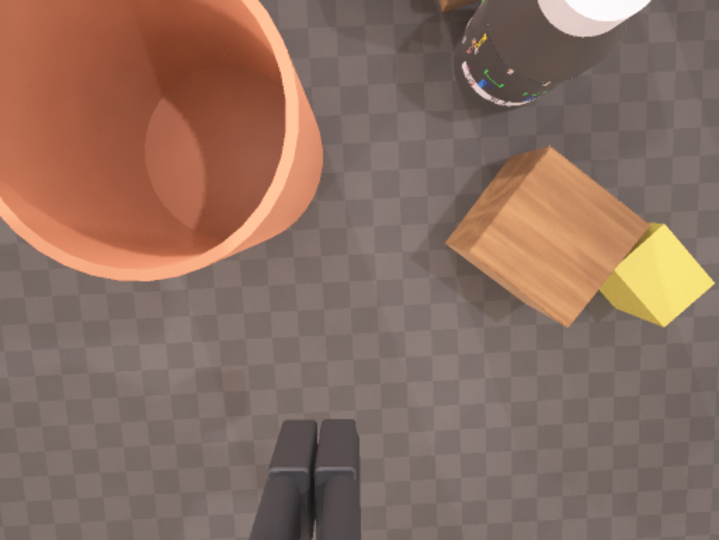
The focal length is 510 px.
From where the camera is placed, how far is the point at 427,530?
257mm

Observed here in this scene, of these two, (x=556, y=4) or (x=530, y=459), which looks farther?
(x=530, y=459)

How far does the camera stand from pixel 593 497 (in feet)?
0.840

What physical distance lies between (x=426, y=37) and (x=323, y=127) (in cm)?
6.0

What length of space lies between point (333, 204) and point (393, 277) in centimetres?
4.4

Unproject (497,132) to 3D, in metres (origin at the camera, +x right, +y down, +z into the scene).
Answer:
(0.063, -0.062, 0.232)

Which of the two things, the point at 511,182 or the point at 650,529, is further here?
the point at 650,529

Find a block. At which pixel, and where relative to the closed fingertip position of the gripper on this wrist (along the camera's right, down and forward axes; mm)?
[656,277], offset (128, -43, 75)

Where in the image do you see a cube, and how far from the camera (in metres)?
(548,234), 0.190 metres

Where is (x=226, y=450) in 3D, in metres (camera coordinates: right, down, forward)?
(-0.065, 0.088, 0.250)

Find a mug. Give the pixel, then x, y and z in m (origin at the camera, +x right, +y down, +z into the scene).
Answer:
[150, 132], at (-0.092, -0.060, 0.226)

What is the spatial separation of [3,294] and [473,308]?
0.220 meters

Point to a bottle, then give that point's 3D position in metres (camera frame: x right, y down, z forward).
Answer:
[534,47], at (0.054, -0.069, 0.158)

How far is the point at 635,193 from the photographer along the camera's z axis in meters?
0.237

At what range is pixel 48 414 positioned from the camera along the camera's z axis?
246mm

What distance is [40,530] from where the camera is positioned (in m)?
0.253

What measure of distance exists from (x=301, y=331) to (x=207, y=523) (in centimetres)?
10.9

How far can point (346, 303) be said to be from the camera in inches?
9.50

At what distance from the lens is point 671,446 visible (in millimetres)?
253

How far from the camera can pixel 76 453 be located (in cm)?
24.8

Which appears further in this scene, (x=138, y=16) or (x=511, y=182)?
(x=511, y=182)
